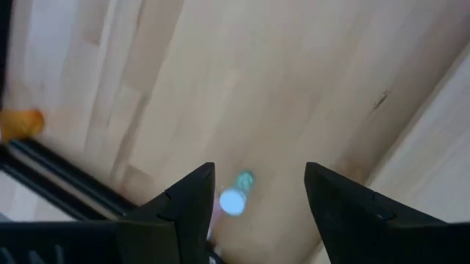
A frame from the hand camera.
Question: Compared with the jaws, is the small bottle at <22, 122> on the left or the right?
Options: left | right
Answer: left

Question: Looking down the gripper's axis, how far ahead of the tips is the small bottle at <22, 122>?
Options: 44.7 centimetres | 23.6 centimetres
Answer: 23.6 centimetres

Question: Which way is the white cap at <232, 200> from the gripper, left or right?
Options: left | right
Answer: left

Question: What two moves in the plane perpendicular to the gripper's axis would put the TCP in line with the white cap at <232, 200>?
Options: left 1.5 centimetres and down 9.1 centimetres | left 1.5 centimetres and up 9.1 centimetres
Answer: left 1.5 centimetres and down 9.1 centimetres

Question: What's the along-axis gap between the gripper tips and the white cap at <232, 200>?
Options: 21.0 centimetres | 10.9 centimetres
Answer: 10.9 centimetres

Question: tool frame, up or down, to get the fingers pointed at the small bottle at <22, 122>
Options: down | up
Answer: down

